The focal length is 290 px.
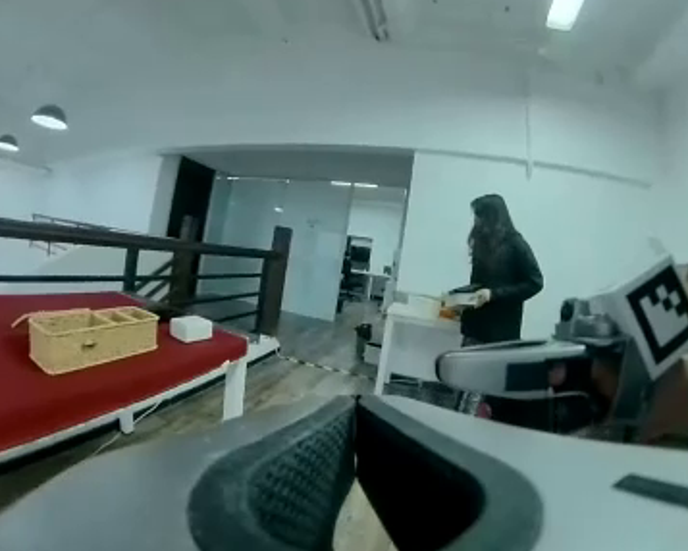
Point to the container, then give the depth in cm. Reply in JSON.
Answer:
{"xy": [91, 336], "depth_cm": 53.2}

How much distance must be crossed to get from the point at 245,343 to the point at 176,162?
176.18 inches

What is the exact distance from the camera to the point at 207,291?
5.28 metres

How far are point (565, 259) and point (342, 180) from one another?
3406 millimetres

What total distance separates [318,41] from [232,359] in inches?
136.89

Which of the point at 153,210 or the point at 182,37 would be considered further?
the point at 153,210

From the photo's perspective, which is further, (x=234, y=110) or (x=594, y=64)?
(x=234, y=110)

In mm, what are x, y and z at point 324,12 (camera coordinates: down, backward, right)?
(-2835, -2433, -232)

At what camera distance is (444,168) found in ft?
8.05

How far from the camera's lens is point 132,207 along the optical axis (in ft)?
13.17

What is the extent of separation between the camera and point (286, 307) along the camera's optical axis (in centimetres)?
514.6

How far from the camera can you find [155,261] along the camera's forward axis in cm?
312.7

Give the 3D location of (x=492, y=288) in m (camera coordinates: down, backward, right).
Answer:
(0.089, -1.711, 0.932)

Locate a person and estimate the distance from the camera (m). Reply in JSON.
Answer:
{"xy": [500, 274], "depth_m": 1.689}

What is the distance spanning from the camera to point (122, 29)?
255.9 centimetres

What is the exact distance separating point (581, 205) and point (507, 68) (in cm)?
150.8

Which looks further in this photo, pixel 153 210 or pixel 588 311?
pixel 153 210

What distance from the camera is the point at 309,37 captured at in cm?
277.1

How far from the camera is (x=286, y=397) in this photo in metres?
2.13
